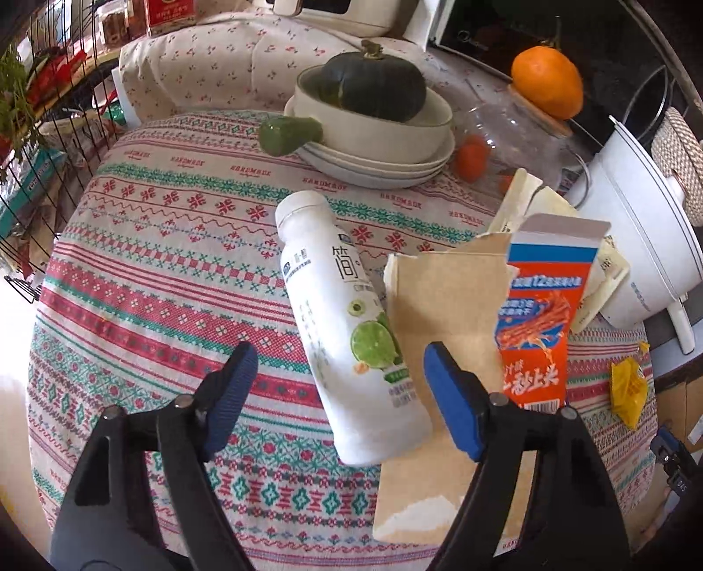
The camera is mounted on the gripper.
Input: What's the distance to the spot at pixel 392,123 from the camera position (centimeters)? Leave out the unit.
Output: 17
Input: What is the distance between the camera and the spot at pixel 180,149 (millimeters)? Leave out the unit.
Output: 224
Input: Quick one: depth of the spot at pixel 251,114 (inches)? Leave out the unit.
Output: 11
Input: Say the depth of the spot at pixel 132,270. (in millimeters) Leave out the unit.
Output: 158
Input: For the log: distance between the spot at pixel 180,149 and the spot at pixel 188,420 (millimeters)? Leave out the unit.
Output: 268
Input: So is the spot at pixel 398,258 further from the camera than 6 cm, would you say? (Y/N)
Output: Y
